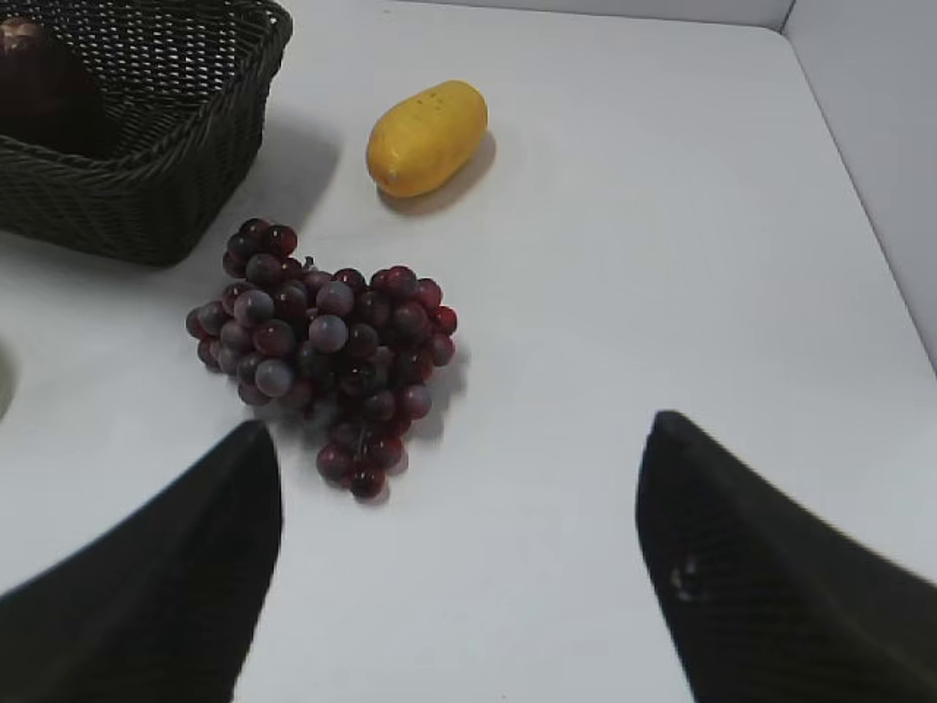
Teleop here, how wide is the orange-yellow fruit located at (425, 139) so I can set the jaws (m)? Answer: Somewhere near 0.06 m.
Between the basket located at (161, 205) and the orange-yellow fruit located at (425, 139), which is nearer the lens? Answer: The basket.
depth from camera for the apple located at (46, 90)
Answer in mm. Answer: Roughly 440 mm.
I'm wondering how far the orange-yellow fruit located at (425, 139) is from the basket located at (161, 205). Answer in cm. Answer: About 17 cm, straight-line.
